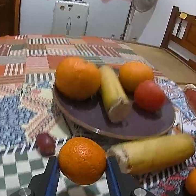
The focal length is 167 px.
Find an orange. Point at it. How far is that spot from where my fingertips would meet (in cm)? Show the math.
Where the fingertips would meet: pixel (83, 162), depth ≈ 13.1 cm
Orange: pixel (82, 160), depth ≈ 10.7 cm
Ahead = object depth - fingertip depth = 10.7 - 13.1 = -2.4 cm
Right of the fingertips ≈ 0.0 cm
Down from the fingertips ≈ -0.8 cm
Straight-line distance = √(ahead² + right² + down²) = √((-2.4)² + 0.0² + (-0.8)²) = 2.5 cm
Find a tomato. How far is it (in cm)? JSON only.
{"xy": [149, 95], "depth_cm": 22.5}
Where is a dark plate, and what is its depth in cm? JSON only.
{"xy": [99, 118], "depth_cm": 22.5}
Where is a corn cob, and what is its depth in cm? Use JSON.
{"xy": [153, 153], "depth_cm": 15.9}
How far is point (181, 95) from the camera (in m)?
0.35
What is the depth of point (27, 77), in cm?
64.6
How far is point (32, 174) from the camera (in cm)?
15.9
